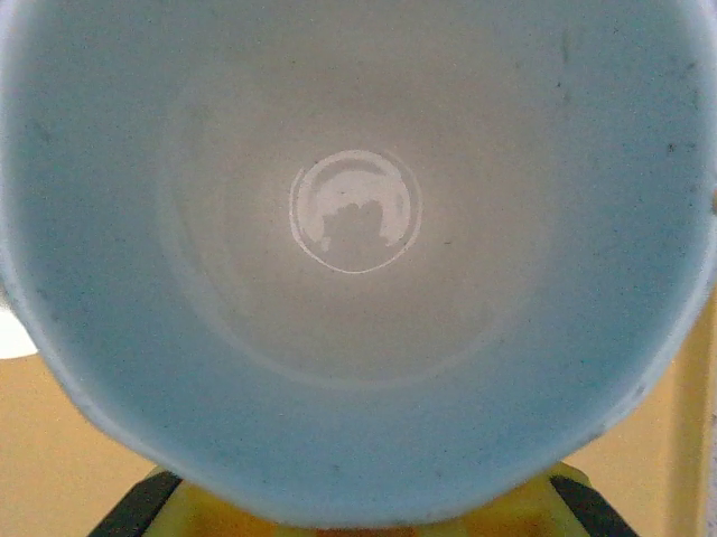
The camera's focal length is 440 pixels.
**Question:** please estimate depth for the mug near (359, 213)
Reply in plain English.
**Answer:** Along the camera's viewing axis, the mug near (359, 213) is 5.8 inches out.

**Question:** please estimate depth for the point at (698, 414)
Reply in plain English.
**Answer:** Along the camera's viewing axis, the point at (698, 414) is 6.9 inches out.

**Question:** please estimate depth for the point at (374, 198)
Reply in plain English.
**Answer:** Along the camera's viewing axis, the point at (374, 198) is 5.8 inches out.

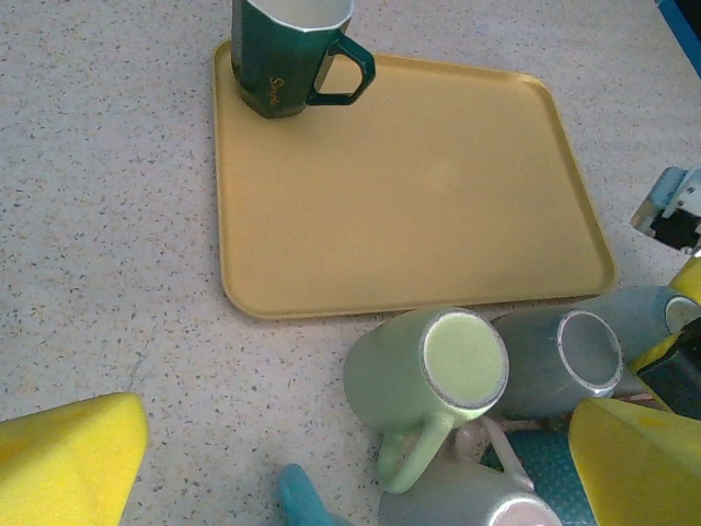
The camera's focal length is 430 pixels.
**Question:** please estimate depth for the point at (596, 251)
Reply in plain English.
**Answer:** Along the camera's viewing axis, the point at (596, 251) is 17.3 inches out.

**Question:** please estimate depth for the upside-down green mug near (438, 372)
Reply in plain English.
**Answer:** Along the camera's viewing axis, the upside-down green mug near (438, 372) is 9.1 inches out.

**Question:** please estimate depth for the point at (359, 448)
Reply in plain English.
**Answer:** Along the camera's viewing axis, the point at (359, 448) is 11.9 inches out.

